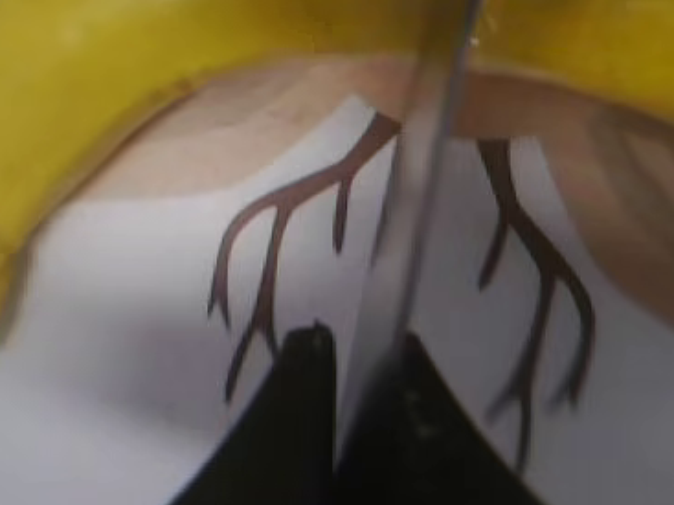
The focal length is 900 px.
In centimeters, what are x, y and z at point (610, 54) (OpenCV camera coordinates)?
(4.0, -2.9, 13.0)

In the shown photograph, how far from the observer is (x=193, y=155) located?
163 mm

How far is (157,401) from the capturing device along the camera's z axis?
0.167 meters

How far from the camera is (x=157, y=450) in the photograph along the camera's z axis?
168mm

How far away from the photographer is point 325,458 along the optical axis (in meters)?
0.090

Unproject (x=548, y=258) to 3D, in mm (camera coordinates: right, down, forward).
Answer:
(38, 1, 162)

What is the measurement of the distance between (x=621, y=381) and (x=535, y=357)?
1.6 cm

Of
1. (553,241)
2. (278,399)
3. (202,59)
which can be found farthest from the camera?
(553,241)

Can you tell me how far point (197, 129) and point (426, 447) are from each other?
8.9 centimetres

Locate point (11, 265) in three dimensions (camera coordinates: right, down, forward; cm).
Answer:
(-5.6, 0.2, 15.8)

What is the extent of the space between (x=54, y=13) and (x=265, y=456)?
0.257ft

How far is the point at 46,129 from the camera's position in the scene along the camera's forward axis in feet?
0.452

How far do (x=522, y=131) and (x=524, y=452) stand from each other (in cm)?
5.7

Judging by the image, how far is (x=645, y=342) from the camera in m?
0.163

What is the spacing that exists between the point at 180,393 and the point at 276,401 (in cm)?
7.0

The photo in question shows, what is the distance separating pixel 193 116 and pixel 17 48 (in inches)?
1.42

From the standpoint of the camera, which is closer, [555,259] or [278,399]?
[278,399]

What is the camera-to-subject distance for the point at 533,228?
162 mm

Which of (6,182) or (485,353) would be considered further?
(485,353)

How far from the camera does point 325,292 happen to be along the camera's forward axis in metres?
0.164

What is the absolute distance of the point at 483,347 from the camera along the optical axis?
164mm

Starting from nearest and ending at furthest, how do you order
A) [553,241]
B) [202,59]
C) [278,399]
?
1. [278,399]
2. [202,59]
3. [553,241]
